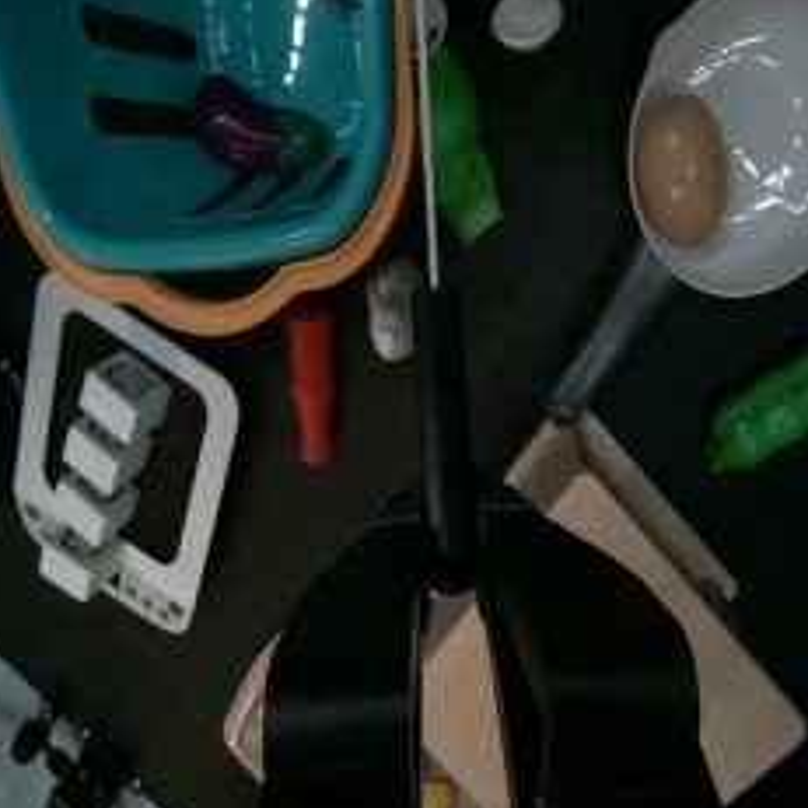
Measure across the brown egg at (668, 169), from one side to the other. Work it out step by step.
True span ≈ 4.3 cm
Edges: (634, 169), (725, 169)
Span in pixels = 725 − 634 = 91 px
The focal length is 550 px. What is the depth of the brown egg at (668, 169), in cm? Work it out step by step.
Depth = focal length × true span ÷ span in pixels = 550 × 4.3 ÷ 91 = 26.0 cm
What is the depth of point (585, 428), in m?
0.33
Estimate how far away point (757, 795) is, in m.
0.39
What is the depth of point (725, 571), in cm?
35.0
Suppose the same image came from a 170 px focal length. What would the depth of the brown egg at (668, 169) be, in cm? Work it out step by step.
Depth = focal length × true span ÷ span in pixels = 170 × 4.3 ÷ 91 = 8.0 cm
